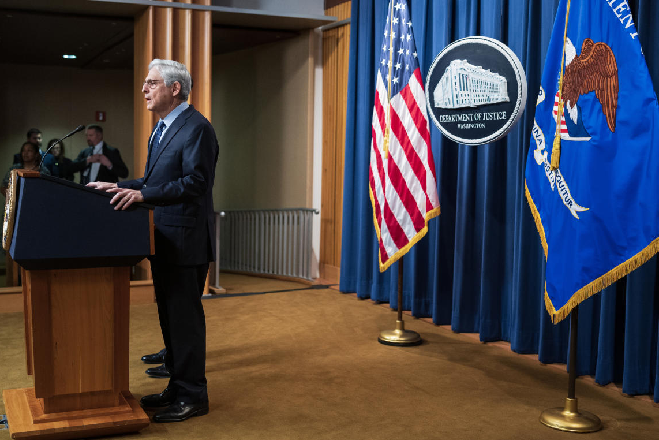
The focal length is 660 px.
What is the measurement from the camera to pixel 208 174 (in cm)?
287

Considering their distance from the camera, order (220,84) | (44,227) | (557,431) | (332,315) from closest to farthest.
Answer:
(44,227) < (557,431) < (332,315) < (220,84)

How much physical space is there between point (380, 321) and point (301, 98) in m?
2.86

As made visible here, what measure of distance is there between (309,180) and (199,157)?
13.5ft

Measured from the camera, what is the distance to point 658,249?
268 centimetres

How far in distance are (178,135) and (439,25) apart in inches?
115

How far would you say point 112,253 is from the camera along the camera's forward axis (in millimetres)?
2594

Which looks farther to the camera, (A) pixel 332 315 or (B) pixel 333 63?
(B) pixel 333 63

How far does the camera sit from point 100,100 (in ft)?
30.6

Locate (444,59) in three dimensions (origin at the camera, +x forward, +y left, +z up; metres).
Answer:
(4.18, -0.73, 1.01)

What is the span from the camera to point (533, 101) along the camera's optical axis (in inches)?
164

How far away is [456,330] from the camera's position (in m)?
4.76

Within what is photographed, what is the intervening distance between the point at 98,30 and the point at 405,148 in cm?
419

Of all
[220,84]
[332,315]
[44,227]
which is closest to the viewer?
[44,227]

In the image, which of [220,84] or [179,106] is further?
[220,84]

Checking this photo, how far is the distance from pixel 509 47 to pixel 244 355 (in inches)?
106

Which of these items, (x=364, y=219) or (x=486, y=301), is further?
(x=364, y=219)

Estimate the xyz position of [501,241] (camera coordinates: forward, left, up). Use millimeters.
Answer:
(4473, -1163, -143)

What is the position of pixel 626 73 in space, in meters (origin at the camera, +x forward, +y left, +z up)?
(2.76, -1.24, 0.61)

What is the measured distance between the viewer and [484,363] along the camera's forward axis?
3992mm

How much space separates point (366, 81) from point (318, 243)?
1.86 metres

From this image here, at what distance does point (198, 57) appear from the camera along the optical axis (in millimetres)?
5915

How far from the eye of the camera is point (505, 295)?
4485 millimetres
